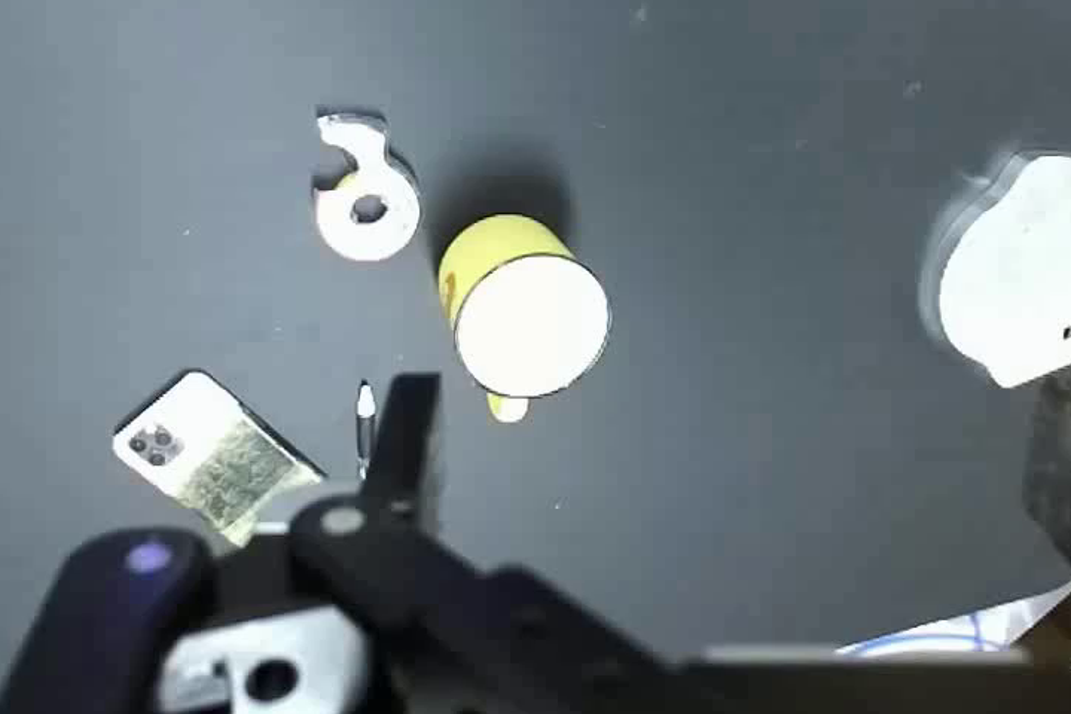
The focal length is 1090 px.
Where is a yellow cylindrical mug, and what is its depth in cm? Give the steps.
Pixel: (524, 299)
Edges: (466, 229), (570, 383)
Size in the image = √((570 - 466)² + (383 - 229)²) = 186 px
Real size ≈ 11.5 cm
Distance from the camera = focal length · real size / size in the image = 1090 · 11.5 / 186 = 67.4 cm
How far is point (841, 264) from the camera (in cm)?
79.2
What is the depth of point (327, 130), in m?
0.640
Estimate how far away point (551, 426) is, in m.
0.781
